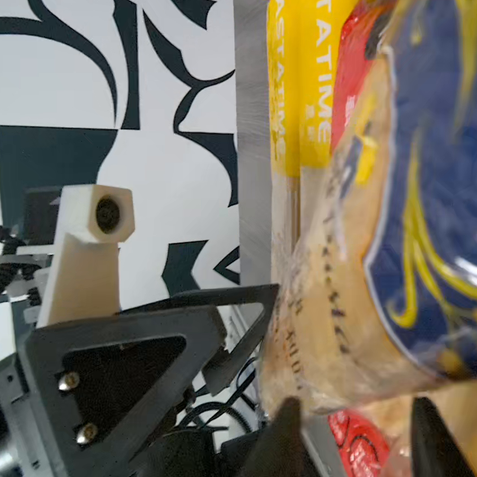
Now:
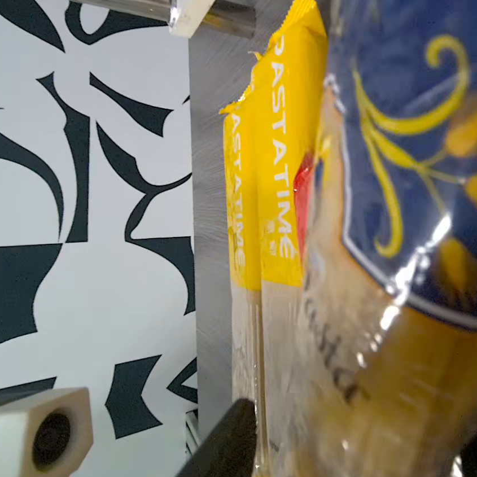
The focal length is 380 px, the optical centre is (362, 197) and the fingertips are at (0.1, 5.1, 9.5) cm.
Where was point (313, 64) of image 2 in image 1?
out of view
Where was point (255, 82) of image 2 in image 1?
out of view
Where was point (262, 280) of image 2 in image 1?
[300, 167]
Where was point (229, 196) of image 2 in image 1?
[271, 87]
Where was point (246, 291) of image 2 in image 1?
[285, 179]
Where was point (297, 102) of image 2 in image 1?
out of view
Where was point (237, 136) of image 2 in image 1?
[281, 20]
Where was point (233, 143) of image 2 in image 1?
[276, 28]
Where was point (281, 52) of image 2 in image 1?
out of view
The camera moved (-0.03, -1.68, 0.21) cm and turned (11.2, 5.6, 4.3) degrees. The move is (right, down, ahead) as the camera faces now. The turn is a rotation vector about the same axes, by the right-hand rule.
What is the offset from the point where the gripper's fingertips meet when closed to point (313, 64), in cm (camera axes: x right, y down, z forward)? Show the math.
In image 1: out of view, so can't triangulate
Depth: about 21.5 cm
Right of the camera: about -2.7 cm
Down from the camera: about -7.1 cm
Offset = (right, down, depth) - fingertips = (-2.7, -7.1, 21.5) - (0.1, 5.1, 9.5) = (-2.8, -12.2, 12.0) cm
Is that point where the fingertips would close? no
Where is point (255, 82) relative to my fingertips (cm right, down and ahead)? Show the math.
In image 1: out of view, so can't triangulate
Depth: about 25.3 cm
Right of the camera: about -7.0 cm
Down from the camera: about -7.1 cm
Offset = (right, down, depth) - fingertips = (-7.0, -7.1, 25.3) - (0.1, 5.1, 9.5) = (-7.1, -12.2, 15.8) cm
Is that point where the fingertips would close? no
